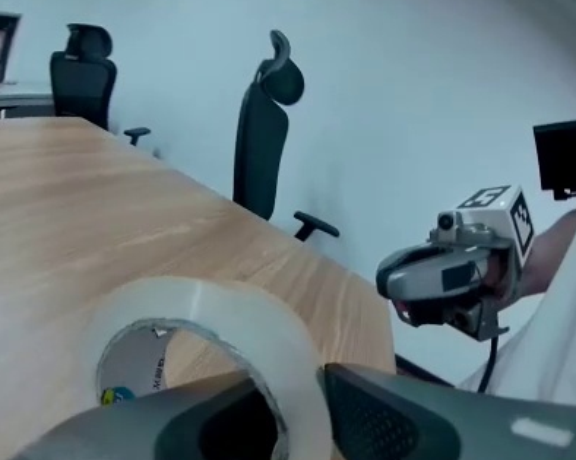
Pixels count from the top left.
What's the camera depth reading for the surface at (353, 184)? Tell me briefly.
Roughly 114.5 cm.
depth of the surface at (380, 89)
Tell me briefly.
About 97.7 cm.
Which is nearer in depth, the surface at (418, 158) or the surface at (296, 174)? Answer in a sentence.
That would be the surface at (418, 158).
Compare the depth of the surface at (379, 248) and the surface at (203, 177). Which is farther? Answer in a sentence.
The surface at (203, 177) is further away.
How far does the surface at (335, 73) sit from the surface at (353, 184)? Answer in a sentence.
I get 59.8 cm.
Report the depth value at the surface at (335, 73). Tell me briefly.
102.3 cm, roughly.
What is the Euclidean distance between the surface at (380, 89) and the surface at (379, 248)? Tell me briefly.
Best guess: 84.6 cm.
